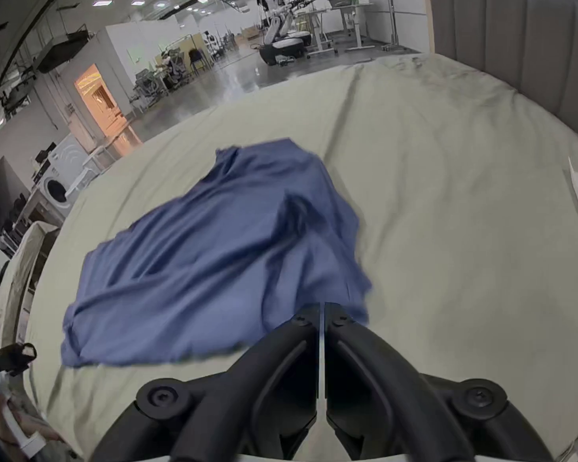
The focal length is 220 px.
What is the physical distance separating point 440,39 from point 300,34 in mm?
3691

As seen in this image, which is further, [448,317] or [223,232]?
[223,232]

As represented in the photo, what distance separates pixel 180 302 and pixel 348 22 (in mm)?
5007

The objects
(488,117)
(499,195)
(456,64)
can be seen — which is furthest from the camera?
(456,64)

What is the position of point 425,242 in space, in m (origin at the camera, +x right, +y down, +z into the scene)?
(0.153, 0.016, 0.224)

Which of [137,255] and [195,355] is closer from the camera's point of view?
[195,355]

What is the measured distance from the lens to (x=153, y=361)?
23.8cm

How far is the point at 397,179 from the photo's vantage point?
289mm

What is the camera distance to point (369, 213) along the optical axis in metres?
0.271

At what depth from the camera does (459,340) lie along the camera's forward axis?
0.506 ft

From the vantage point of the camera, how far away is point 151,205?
1.545 ft

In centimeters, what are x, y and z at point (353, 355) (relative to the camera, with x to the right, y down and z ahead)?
(2.1, 4.4, 6.9)

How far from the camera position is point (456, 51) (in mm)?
484

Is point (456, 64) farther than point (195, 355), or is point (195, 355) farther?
point (456, 64)

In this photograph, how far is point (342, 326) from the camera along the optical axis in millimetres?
83

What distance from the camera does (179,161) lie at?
0.568 m

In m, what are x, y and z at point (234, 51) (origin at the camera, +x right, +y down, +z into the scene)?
(-1.833, -5.183, 5.130)

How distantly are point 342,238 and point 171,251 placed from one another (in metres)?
0.264

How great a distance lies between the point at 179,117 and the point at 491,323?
3777mm

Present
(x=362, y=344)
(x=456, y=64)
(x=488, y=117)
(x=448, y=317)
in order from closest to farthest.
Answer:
(x=362, y=344)
(x=448, y=317)
(x=488, y=117)
(x=456, y=64)

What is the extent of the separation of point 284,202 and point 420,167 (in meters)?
0.210

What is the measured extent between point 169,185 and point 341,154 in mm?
406

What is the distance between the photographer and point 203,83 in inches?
160.90
